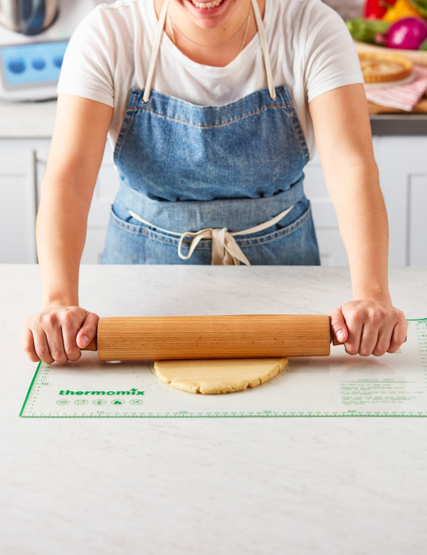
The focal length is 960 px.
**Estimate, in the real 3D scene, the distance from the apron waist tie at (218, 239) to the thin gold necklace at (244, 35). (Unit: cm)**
It's about 33.2 cm.

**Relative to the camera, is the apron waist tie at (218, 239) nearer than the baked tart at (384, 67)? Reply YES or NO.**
YES.

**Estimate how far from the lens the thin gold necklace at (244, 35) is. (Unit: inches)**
60.3 in.

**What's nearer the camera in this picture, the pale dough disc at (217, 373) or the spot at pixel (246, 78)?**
The pale dough disc at (217, 373) is nearer the lens.

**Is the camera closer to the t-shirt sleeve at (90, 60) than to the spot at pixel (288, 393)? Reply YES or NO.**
NO.

